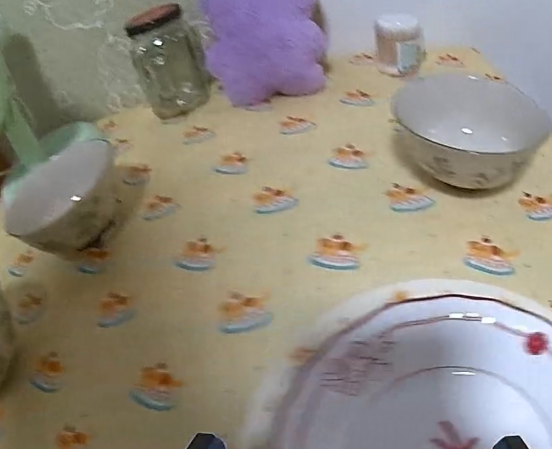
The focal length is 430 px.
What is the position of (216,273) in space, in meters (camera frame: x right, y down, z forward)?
(-0.047, 0.037, 0.334)

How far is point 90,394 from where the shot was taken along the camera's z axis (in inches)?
11.20

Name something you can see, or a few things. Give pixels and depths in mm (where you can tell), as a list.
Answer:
- table (290, 215): 360 mm
- small round container (399, 42): 474 mm
- purple plush toy (266, 19): 448 mm
- glass jar (170, 61)

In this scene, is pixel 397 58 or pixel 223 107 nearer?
pixel 397 58

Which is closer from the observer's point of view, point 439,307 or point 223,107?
point 439,307

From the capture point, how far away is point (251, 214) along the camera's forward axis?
0.373 metres

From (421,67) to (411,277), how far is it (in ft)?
1.142

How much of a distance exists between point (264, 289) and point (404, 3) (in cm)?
45.5

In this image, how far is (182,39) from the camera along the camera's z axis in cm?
48.4

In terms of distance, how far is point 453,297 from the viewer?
0.703 feet

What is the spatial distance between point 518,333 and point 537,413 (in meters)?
0.046

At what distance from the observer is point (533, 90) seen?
1.978ft

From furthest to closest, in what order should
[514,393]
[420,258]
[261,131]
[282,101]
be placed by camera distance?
1. [282,101]
2. [261,131]
3. [420,258]
4. [514,393]

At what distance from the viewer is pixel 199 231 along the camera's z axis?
0.373m

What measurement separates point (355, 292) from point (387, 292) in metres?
0.055

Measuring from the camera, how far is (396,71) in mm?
506

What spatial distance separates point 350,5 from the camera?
1.738 ft

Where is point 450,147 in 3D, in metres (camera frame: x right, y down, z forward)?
(0.117, -0.058, 0.277)
